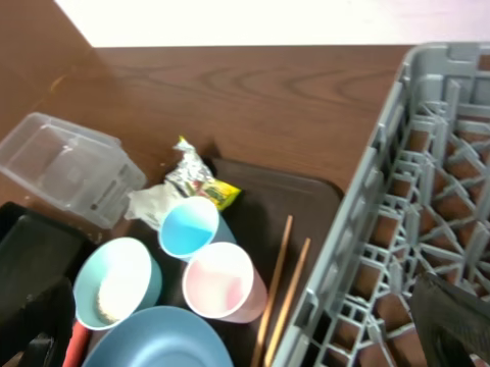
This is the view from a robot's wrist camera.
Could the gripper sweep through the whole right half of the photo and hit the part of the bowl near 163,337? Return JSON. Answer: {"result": "no"}
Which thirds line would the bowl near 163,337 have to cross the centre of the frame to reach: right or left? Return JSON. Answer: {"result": "right"}
